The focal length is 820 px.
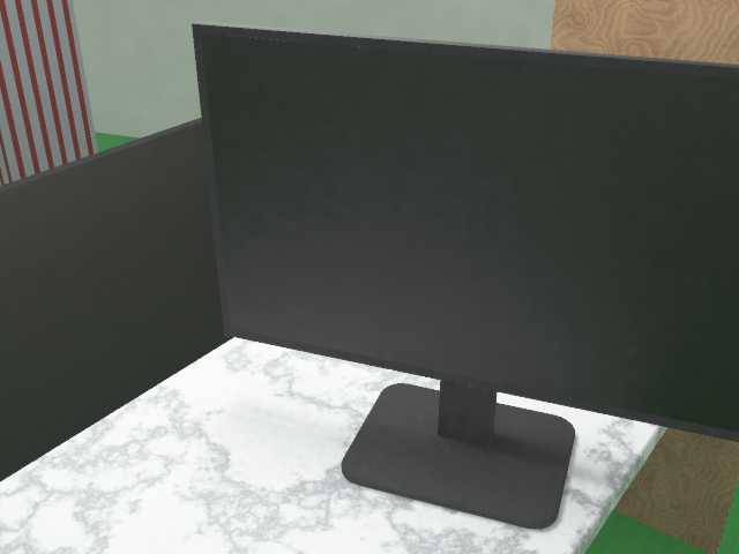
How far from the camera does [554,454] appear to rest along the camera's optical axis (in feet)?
2.770

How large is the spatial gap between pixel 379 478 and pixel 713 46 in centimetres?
102.9

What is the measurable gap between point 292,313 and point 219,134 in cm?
19.7

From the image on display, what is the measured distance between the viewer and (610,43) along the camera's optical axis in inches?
59.81

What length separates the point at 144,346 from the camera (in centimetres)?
140.3

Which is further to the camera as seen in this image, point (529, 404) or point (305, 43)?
point (529, 404)

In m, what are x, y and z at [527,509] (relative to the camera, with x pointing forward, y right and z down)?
(0.776, 0.150, 0.221)

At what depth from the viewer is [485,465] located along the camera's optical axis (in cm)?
82.9

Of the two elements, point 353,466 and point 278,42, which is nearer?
point 278,42

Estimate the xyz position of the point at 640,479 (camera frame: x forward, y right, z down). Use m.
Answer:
(1.871, 0.619, 0.463)

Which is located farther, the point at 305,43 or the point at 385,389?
the point at 385,389

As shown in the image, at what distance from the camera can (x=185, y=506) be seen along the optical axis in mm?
795

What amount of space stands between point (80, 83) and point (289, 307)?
1511 millimetres

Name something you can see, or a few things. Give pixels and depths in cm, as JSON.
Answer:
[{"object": "monitor", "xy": [479, 242], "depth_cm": 73.6}]

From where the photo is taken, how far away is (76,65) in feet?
6.809

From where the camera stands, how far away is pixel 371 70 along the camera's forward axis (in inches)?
27.41

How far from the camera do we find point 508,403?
3.066ft

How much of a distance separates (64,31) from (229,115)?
1473 mm
